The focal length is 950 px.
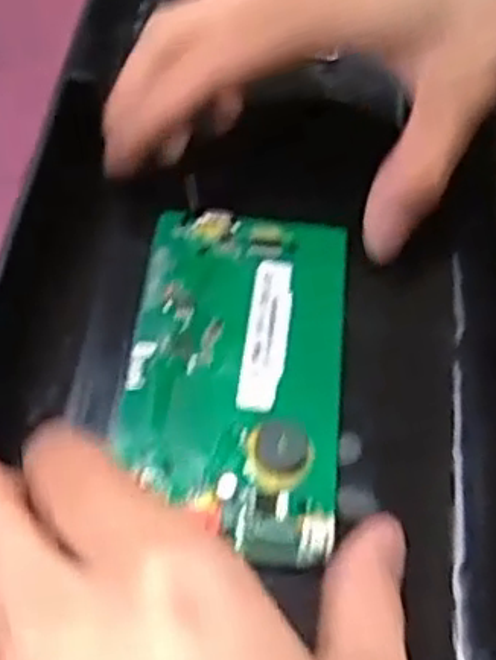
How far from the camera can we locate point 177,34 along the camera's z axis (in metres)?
0.290

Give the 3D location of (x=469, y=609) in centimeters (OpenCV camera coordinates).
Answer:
(5.5, 6.9, 24.9)

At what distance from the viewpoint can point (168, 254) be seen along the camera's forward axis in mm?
297

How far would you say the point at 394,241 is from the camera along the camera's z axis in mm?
295

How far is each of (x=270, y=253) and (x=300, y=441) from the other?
2.57 inches

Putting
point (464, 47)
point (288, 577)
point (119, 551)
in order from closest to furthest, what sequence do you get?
point (119, 551)
point (288, 577)
point (464, 47)

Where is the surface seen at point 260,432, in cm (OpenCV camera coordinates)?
(0.3, 2.7, 26.3)

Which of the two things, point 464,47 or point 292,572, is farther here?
point 464,47

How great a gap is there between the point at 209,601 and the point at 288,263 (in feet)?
0.484

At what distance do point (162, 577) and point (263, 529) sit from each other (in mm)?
86

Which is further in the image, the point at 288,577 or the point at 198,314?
the point at 198,314

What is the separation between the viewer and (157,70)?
291 millimetres

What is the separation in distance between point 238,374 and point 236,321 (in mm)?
18

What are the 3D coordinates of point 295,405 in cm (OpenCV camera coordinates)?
(1.3, 2.0, 26.8)

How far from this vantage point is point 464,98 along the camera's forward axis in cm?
28.1

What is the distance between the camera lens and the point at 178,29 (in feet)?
0.951

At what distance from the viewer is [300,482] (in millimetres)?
257

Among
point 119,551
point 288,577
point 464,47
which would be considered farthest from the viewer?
point 464,47

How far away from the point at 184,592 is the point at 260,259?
14.8 centimetres

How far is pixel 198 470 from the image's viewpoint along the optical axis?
260 mm

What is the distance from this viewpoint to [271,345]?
0.918ft

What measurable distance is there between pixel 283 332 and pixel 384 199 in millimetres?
52

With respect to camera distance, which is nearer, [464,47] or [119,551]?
[119,551]
